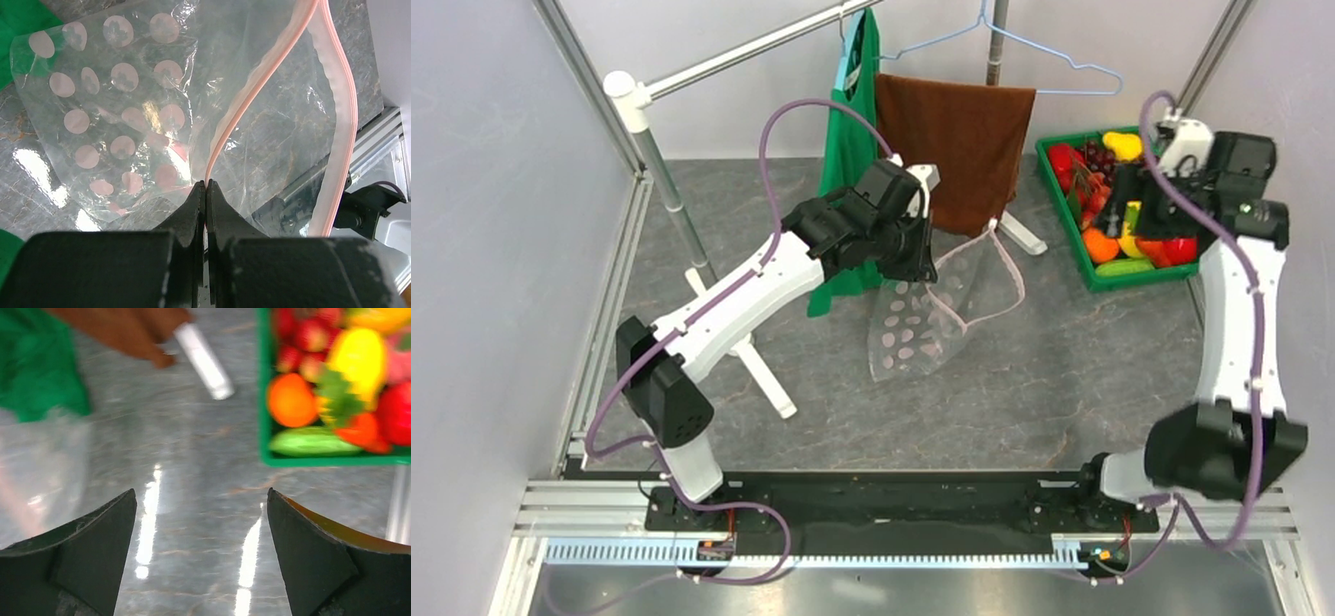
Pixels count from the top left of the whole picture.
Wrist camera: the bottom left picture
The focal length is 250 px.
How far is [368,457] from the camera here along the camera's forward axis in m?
0.32

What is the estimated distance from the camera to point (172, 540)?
1.407 feet

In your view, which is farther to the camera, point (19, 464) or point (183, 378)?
point (19, 464)

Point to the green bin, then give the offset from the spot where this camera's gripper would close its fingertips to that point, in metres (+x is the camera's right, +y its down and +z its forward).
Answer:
(321, 461), offset (0.157, -0.023, 0.181)

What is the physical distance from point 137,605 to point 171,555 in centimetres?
11.0

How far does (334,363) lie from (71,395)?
1.384 feet

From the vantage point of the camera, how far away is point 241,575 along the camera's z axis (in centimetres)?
40.7

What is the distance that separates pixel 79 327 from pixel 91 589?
1.543ft

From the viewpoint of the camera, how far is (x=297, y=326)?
1.065 ft

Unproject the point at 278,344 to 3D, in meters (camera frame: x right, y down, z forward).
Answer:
(0.105, -0.168, 0.353)

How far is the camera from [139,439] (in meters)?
0.44

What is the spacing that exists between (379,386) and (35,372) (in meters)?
0.54

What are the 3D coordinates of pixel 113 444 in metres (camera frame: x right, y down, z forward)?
(-0.163, -0.033, 0.452)

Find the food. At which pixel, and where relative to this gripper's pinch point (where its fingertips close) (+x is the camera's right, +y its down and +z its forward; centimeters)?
(346, 366), offset (16.6, -13.2, 13.7)

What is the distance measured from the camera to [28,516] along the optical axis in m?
0.48

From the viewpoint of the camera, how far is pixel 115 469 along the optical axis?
0.45 metres

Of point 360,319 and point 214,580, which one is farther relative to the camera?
point 214,580

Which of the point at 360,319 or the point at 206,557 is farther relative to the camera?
the point at 206,557

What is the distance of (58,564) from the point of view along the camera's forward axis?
7.1cm
